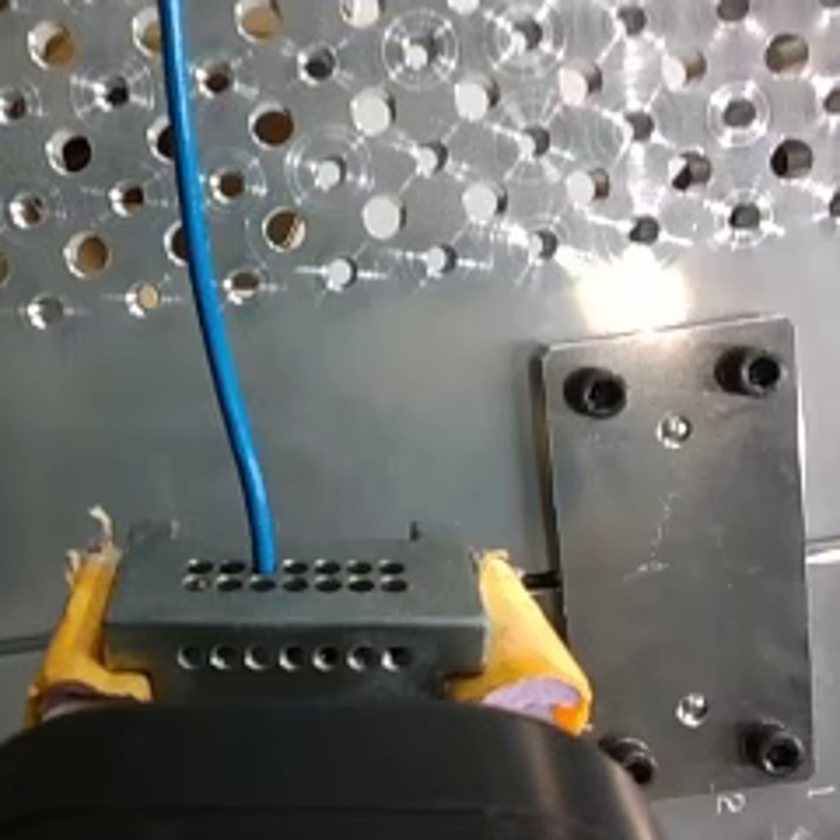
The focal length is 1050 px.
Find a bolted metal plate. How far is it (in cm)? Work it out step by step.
Position in the image: (666, 526)
Endpoints: (658, 329), (702, 792)
Apparent span = √((702 - 658)² + (792 - 329)²) = 465 px
Actual span ≈ 10.0 cm
Depth = focal length × actual span / apparent span = 1050 × 10.0 / 465 = 22.6 cm
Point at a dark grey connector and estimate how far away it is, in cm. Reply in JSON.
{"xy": [295, 582], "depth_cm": 11.7}
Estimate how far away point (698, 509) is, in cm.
21.6
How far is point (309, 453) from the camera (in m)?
0.22
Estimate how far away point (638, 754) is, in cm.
22.4
